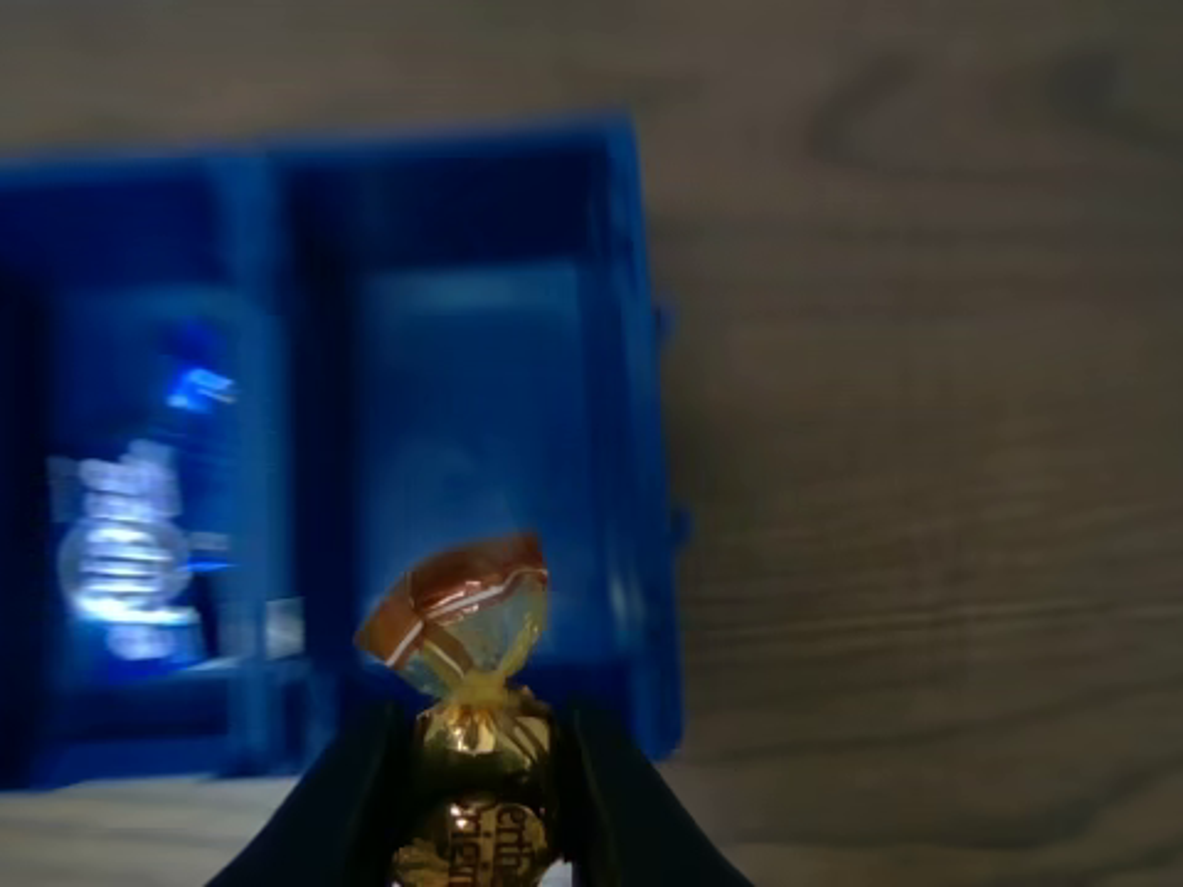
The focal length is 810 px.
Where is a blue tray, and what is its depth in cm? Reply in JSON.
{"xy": [331, 319], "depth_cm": 25.2}
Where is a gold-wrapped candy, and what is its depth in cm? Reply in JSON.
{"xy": [449, 631], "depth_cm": 8.4}
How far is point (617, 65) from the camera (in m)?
0.296
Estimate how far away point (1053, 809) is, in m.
0.257
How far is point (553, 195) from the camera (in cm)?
23.3
